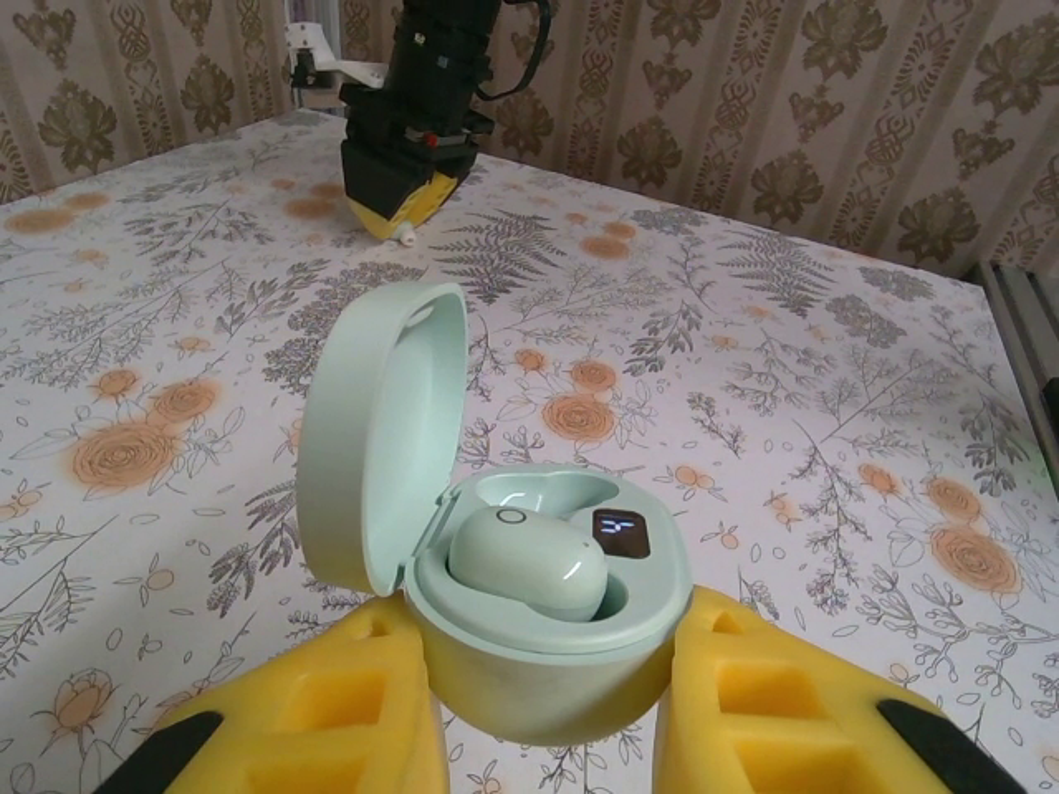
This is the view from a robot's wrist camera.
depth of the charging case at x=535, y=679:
7.3 cm.
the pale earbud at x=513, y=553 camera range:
8.1 cm.
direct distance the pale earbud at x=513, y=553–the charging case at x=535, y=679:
1.5 cm.
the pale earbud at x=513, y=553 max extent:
2.0 cm.
